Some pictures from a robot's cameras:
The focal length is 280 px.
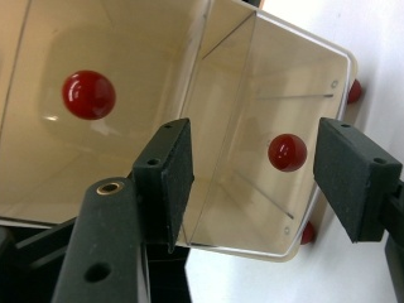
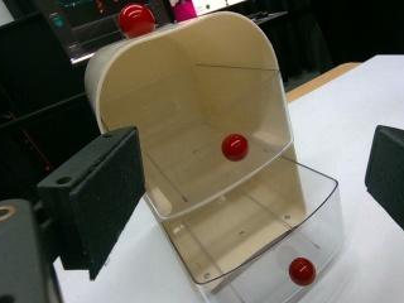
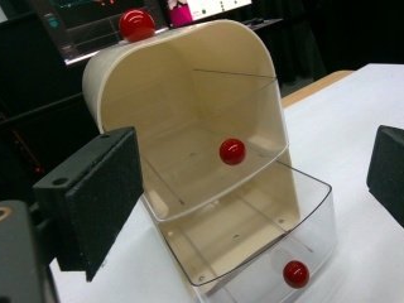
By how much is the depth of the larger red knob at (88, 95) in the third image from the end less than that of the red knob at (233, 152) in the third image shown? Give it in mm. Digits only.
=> 78
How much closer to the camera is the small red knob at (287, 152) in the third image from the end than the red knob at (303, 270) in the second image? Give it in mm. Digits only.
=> 55
